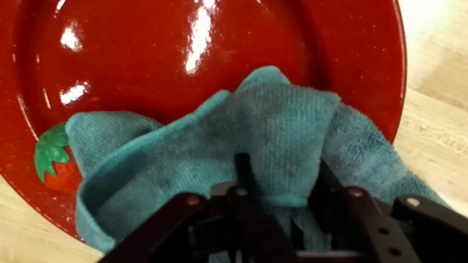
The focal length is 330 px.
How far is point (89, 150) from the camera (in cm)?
18.2
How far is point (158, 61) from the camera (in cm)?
19.5
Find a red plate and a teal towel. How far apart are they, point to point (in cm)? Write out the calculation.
Red plate: at (65, 48), depth ≈ 19.8 cm
Teal towel: at (280, 121), depth ≈ 14.6 cm
Offset in the image plane ≈ 13.0 cm
Depth offset = 19.8 − 14.6 = 5.2 cm
Total distance = √(offset in the image plane² + depth offset²) = √(13.0² + 5.2²) = 14.0 cm
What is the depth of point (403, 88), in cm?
16.2
